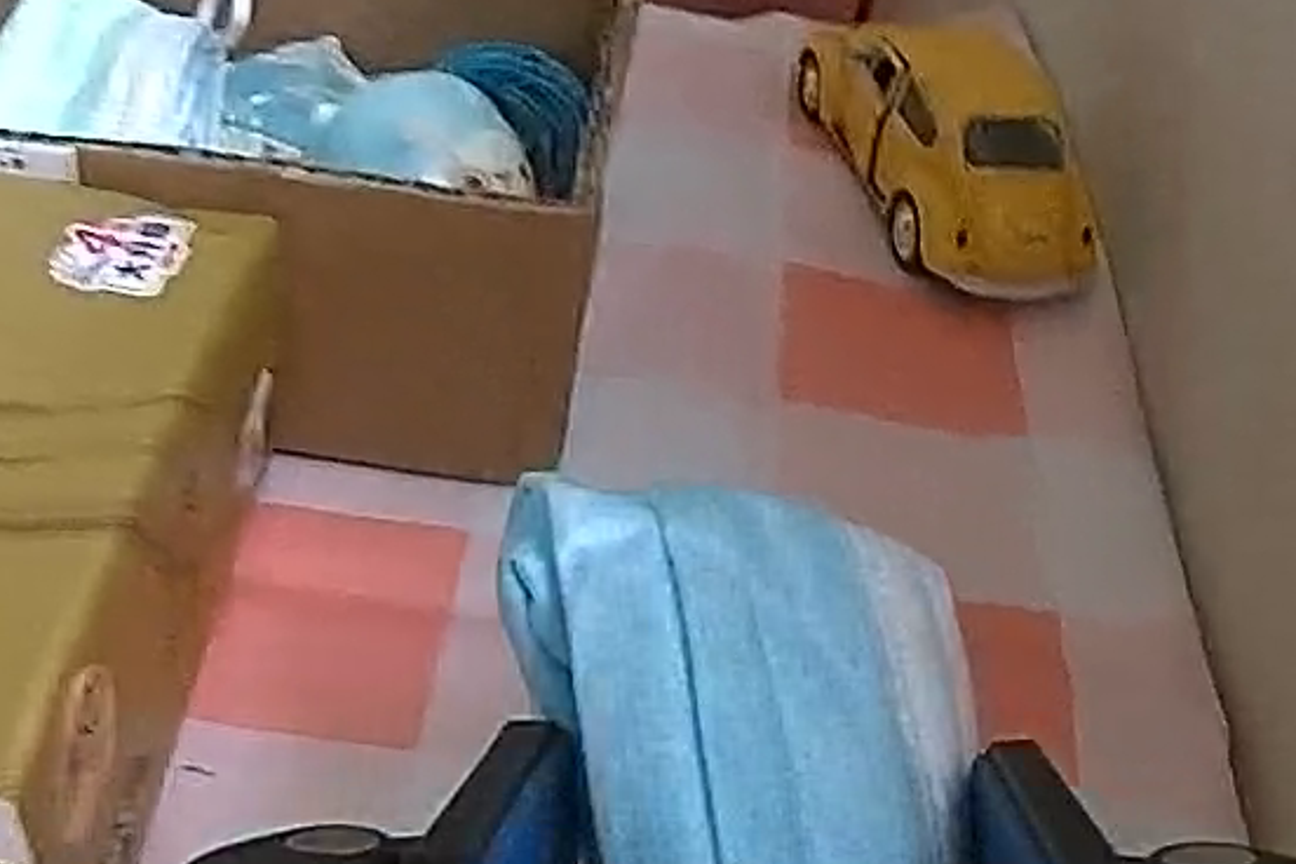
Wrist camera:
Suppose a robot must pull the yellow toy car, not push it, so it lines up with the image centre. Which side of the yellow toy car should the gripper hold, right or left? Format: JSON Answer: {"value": "left"}
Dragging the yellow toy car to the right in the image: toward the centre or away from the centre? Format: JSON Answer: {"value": "away from the centre"}
